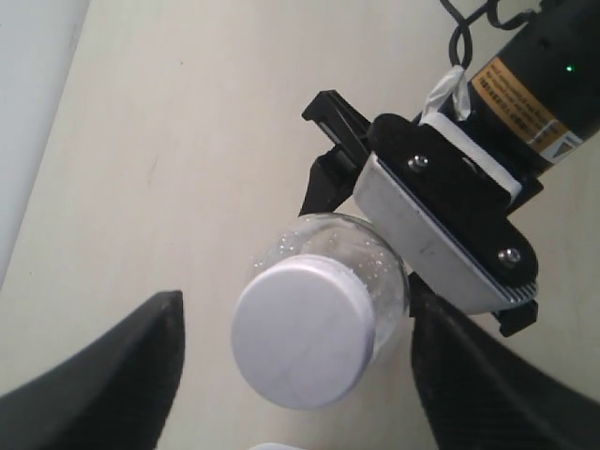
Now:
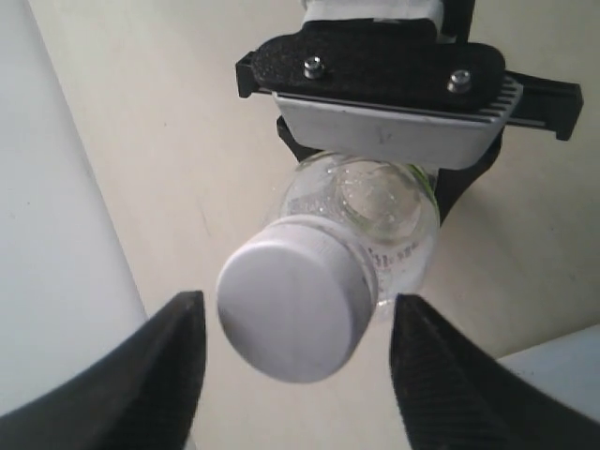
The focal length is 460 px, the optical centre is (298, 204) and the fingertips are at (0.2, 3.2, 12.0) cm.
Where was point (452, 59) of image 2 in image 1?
[510, 237]
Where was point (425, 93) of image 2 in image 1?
[480, 245]
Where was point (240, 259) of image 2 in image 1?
[284, 274]
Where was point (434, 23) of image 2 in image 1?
[510, 199]
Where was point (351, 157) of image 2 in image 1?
[380, 240]
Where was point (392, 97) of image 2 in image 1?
[456, 230]
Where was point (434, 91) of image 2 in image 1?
[487, 249]
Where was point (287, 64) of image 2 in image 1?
[400, 144]
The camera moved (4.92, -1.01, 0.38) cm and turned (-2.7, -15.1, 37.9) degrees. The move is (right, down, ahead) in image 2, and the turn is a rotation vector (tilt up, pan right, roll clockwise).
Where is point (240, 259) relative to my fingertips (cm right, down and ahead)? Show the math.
In image 1: (284, 274)
Lens distortion: small
With the camera's turn undone = (284, 274) rotated by (2.7, 15.1, -37.9) degrees = (439, 210)
Disparity in x = 439 − 240 = 199 px
Pixels from centre = 439 − 298 = 141 px
Depth = (focal length × move right − pixels from centre × move ahead) ÷ disparity = (460 × 4.92 − 141 × 0.38) ÷ 199 = (2263.2 − 53.58) ÷ 199 = 2209.62 ÷ 199 = 11.1 cm
Right of the camera = (x − centre x) × depth ÷ focal length = (240 − 298) × 11.1 ÷ 460 = -1.4 cm
Down from the camera = (y − centre y) × depth ÷ focal length = (259 − 204) × 11.1 ÷ 460 = 1.3 cm
Offset = (right, down, depth) − fingertips = (-1.4, 1.3, 11.1) − (0.2, 3.2, 12.0) = (-1.6, -1.9, -0.9) cm
Would closing now pinch that exact spot? no
